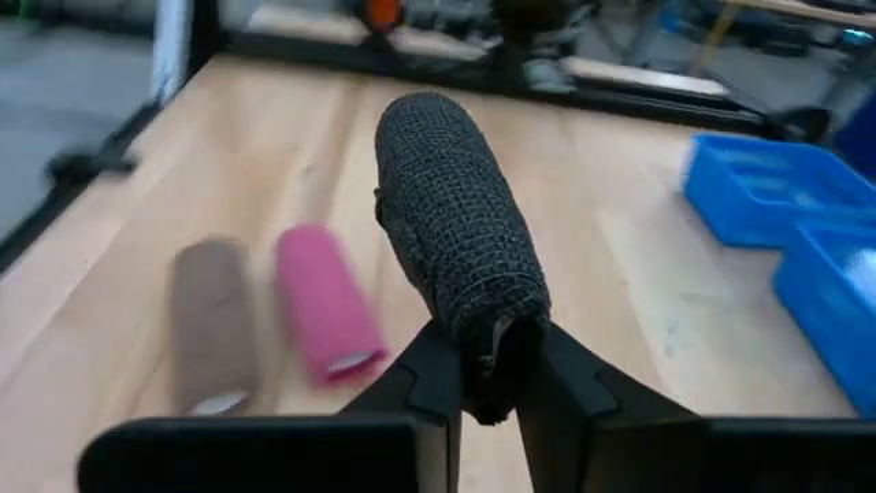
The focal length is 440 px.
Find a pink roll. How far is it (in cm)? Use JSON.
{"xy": [330, 319], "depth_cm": 24.2}
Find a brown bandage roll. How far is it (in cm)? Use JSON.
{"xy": [211, 300], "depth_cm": 23.1}
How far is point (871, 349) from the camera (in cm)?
28.7
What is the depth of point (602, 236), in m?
0.390
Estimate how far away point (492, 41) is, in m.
0.542
